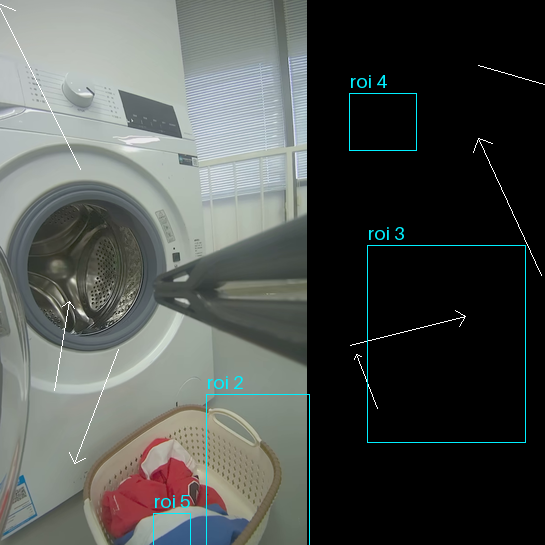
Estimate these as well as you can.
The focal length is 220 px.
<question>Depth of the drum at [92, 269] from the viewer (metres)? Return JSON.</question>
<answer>{"result_m": 0.846}</answer>
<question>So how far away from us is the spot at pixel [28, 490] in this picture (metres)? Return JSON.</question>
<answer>{"result_m": 0.370}</answer>
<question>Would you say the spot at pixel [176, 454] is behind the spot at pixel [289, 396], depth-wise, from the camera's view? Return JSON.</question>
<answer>{"result": false}</answer>
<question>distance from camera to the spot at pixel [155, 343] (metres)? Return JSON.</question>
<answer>{"result_m": 0.545}</answer>
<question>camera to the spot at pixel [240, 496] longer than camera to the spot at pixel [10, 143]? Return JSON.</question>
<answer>{"result": true}</answer>
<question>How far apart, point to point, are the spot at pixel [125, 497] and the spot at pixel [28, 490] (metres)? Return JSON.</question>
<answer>{"result_m": 0.194}</answer>
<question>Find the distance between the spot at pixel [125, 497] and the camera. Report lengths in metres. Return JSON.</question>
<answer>{"result_m": 0.338}</answer>
